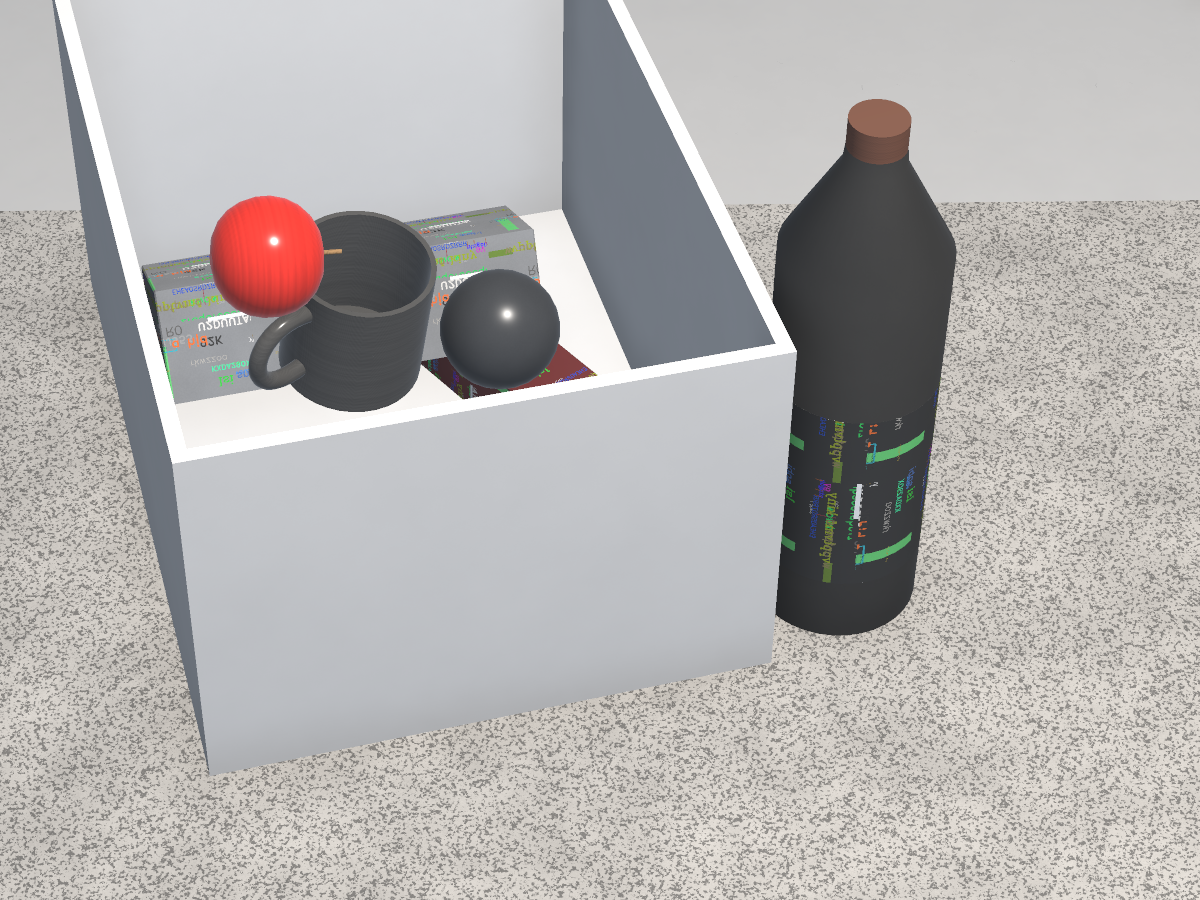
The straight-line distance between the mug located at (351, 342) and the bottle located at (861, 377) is 0.29 metres.
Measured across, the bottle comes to 0.08 metres.
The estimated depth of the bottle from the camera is 1.42 metres.
